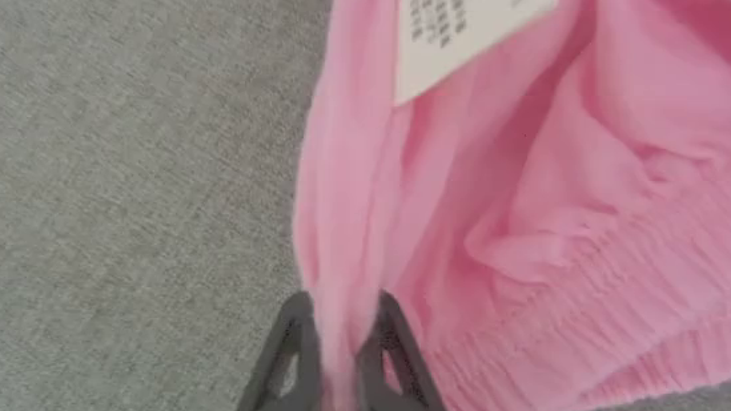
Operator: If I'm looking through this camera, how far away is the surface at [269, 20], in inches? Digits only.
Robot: 6.7
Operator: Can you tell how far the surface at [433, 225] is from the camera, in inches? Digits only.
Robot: 5.1
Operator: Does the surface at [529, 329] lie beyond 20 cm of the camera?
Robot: no
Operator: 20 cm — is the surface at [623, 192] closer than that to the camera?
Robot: yes
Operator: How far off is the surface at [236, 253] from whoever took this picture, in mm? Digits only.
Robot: 158
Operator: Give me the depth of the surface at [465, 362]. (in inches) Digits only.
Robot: 5.1
